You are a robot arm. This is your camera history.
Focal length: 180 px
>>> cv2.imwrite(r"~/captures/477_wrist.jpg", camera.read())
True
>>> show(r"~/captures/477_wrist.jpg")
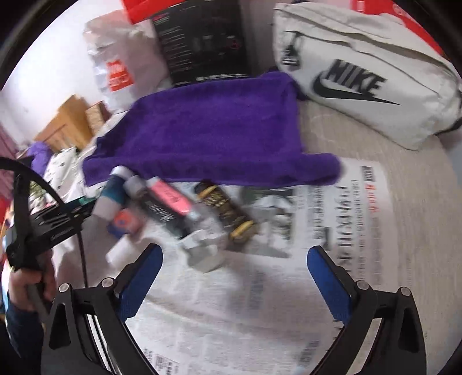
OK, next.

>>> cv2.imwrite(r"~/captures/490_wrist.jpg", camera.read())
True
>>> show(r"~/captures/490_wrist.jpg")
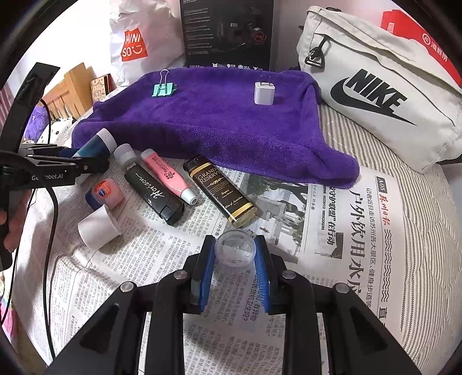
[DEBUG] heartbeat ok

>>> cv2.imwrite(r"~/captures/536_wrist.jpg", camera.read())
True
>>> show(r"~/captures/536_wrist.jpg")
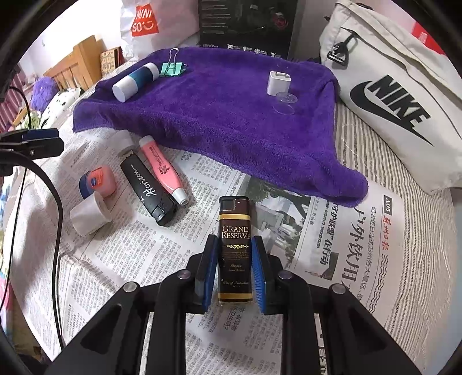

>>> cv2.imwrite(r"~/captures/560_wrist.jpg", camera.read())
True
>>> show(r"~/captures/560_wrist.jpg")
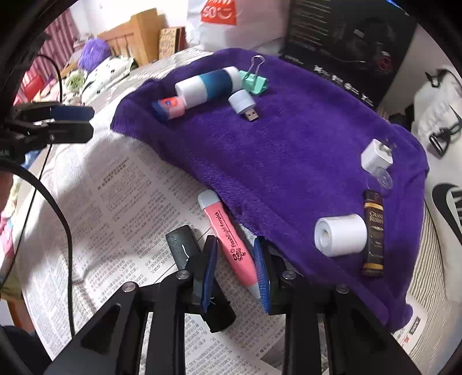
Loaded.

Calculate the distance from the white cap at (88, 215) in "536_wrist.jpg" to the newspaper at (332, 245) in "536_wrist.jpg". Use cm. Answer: 19.7
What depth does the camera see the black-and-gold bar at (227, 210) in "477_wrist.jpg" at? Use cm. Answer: 16.7
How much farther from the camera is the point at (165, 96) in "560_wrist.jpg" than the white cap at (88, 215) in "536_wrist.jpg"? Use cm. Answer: 8.1
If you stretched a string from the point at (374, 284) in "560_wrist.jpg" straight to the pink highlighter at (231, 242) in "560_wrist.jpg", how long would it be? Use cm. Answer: 12.9
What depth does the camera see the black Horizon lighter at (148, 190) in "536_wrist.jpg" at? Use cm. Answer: 13.2
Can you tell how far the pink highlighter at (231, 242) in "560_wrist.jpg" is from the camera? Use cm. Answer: 11.7
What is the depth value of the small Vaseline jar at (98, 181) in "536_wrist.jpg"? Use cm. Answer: 12.7
